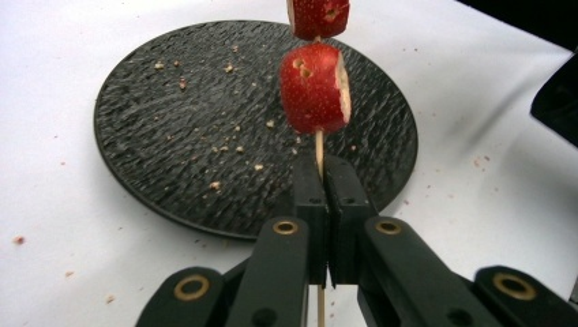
Measured from the camera, the plate at x=205, y=123 is 19 centimeters away.
Along the camera's viewing axis, the surface at x=42, y=113 is 19 centimeters out.
The real-world distance between the surface at x=220, y=78 and the plate at x=205, y=123 is approximately 5 centimeters.
The surface at x=220, y=78 is at a depth of 22 centimeters.
The z-distance from the camera to the surface at x=487, y=301 is 5 centimeters.
Along the camera's viewing axis, the surface at x=60, y=45 is 24 centimeters out.
Checking the surface at x=113, y=57 against the surface at x=469, y=275, the one with less depth is the surface at x=469, y=275.
